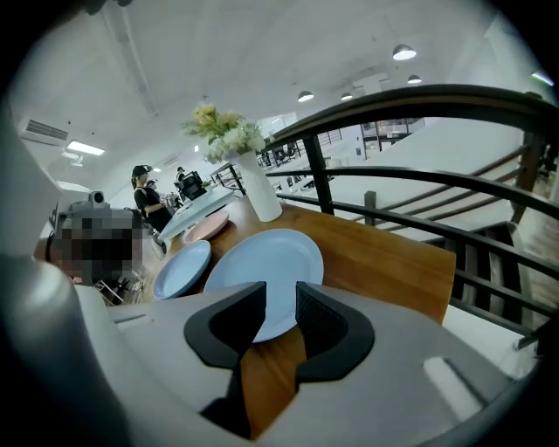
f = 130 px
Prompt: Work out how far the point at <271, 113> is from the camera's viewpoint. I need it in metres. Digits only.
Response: 4.06

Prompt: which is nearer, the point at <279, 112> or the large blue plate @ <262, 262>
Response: large blue plate @ <262, 262>

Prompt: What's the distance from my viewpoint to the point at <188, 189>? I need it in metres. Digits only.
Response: 2.30

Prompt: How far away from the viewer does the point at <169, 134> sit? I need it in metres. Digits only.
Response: 2.81

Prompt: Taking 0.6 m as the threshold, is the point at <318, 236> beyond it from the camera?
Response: No

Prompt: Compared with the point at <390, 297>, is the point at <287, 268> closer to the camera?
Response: No

